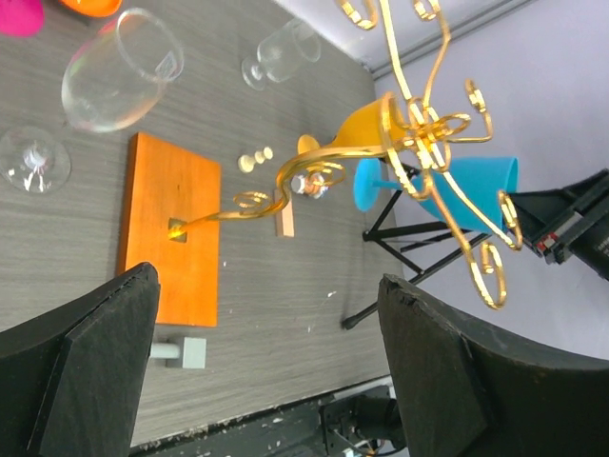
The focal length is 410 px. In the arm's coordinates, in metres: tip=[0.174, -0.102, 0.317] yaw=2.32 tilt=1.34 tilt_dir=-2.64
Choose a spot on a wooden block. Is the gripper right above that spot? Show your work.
Wooden block: pixel (173, 178)
Where the gripper would land: (13, 338)
Error right in the picture ≈ 0.125 m
Error up in the picture ≈ 0.192 m
Picture right, in the arm's axes = (cos(yaw), sin(yaw)) = (cos(2.32), sin(2.32)) = (-0.681, 0.732)
Picture up, in the arm's axes = (-sin(yaw), cos(yaw)) = (-0.732, -0.681)
Move = error right × picture right + error up × picture up = 0.125 × (-0.681, 0.732) + 0.192 × (-0.732, -0.681) = (-0.226, -0.039) m
New position = tip + move = (0.174, -0.102) + (-0.226, -0.039) = (-0.052, -0.141) m
Distance to move = √((-0.226)² + (-0.039)²) = 0.229 m
Lined up (within 0.02 m)? 0.229 ≥ 0.02, so no
